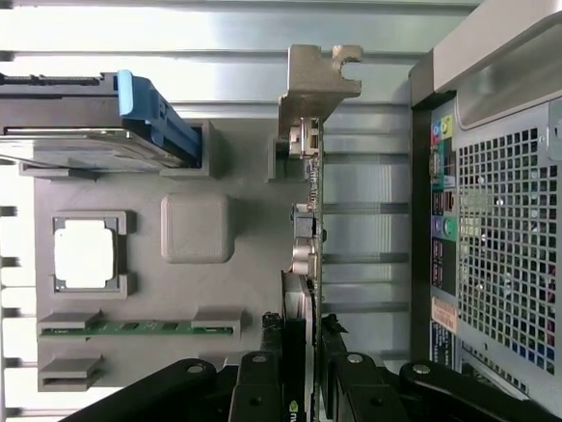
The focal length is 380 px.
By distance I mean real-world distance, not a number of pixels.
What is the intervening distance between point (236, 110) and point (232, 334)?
17.0cm

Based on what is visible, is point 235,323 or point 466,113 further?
point 235,323

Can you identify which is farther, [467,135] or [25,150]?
[467,135]

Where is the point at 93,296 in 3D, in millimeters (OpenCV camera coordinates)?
(-138, 63, 279)

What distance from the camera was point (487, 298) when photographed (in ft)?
0.71

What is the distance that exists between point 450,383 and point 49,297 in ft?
0.96

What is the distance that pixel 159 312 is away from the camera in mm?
294

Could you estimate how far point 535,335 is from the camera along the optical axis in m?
0.17

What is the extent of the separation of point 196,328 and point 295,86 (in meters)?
0.21

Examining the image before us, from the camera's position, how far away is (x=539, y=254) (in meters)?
0.17

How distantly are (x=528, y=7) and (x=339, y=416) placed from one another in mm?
174

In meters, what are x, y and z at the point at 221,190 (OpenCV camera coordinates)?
(-0.046, -0.016, 0.293)

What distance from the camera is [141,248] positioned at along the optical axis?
292mm

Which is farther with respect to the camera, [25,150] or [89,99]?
[25,150]

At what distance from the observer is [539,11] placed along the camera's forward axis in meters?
0.15

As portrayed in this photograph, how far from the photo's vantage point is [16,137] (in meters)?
0.15

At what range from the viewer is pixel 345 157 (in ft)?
0.99

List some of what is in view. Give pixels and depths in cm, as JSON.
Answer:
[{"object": "gpu", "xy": [307, 227], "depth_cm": 15.1}]
